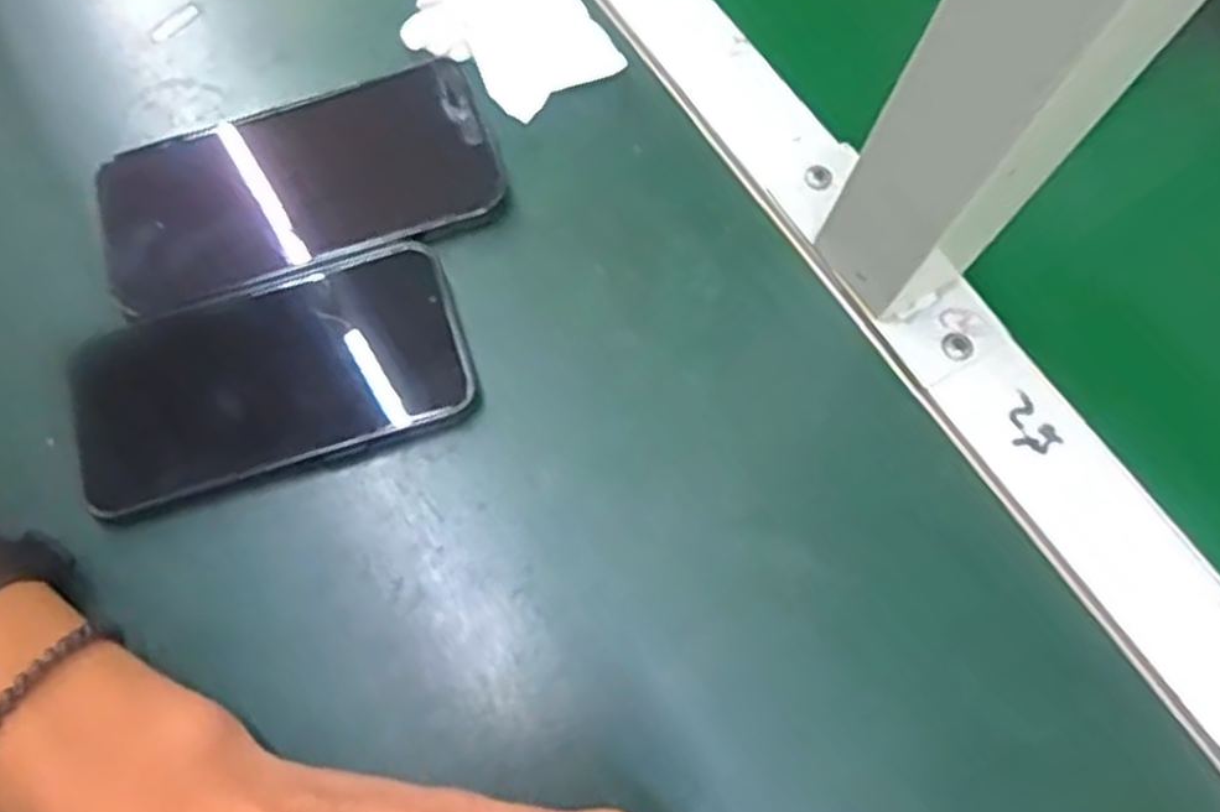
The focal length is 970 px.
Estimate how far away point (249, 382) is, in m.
0.35
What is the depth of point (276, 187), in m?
0.39
